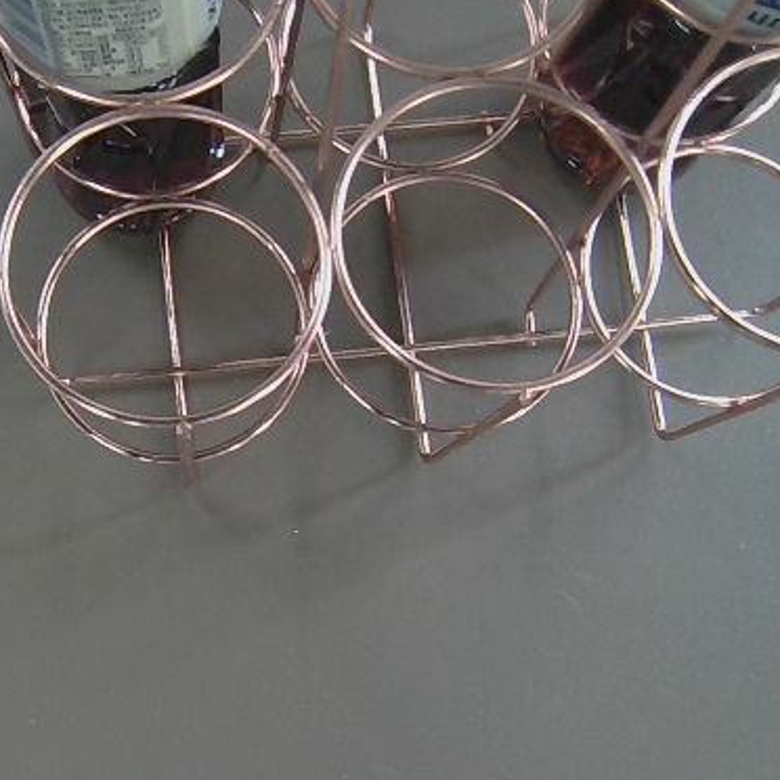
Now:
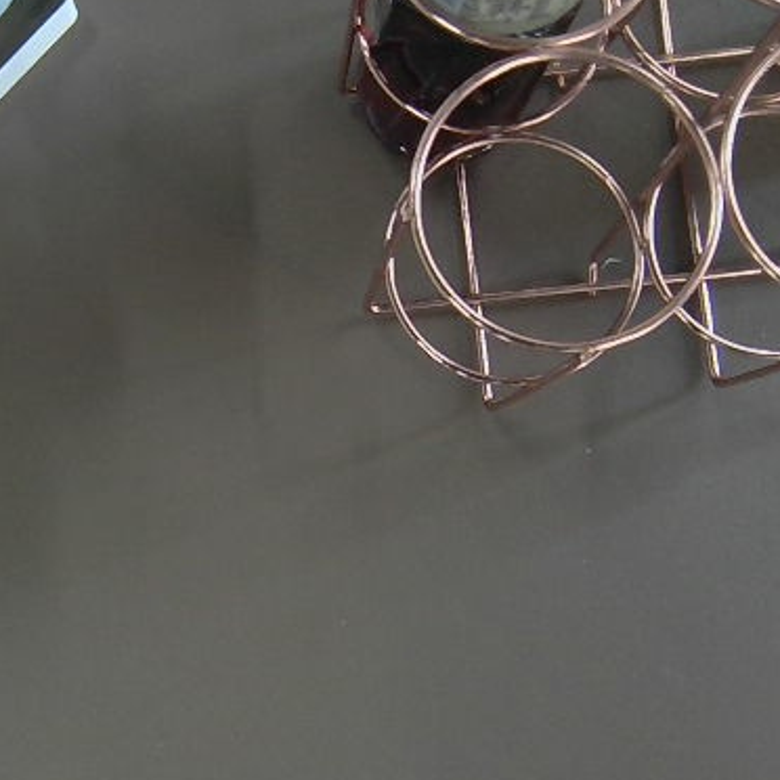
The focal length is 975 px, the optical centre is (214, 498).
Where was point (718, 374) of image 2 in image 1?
[427, 449]
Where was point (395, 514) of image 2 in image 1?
[91, 600]
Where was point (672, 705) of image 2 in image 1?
out of view
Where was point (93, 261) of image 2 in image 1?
out of view
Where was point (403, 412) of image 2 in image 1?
[102, 490]
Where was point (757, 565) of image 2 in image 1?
[474, 652]
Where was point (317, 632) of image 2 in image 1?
[5, 730]
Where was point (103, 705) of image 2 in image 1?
out of view
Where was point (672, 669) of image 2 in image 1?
[385, 766]
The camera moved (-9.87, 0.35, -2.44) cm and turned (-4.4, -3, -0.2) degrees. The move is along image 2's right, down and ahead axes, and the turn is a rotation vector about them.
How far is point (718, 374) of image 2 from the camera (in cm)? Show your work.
In image 1: (427, 449)
Lens distortion: small
Corrected for the turn = (427, 449) rotated by (4.4, 3, 0.2) degrees = (483, 373)
Parallax in x = 483 - 718 = -235 px
Pixels from centre = 483 - 214 = 269 px
Depth = (focal length · move right - pixels from centre · move ahead) / parallax = (975 · (-9.87) - 269 · (-2.44)) / (-235) = (-9623.25 - (-656.36)) / (-235) = -8966.89 / (-235) = 38.2 cm
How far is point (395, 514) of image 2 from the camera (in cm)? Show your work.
In image 1: (91, 600)
Lens distortion: small
Corrected for the turn = (91, 600) rotated by (4.4, 3, 0.2) degrees = (143, 524)
Parallax in x = 143 - 395 = -252 px
Pixels from centre = 143 - 214 = -71 px
Depth = (focal length · move right - pixels from centre · move ahead) / parallax = (975 · (-9.87) - (-71) · (-2.44)) / (-252) = (-9623.25 - 173.24) / (-252) = -9796.49 / (-252) = 38.9 cm
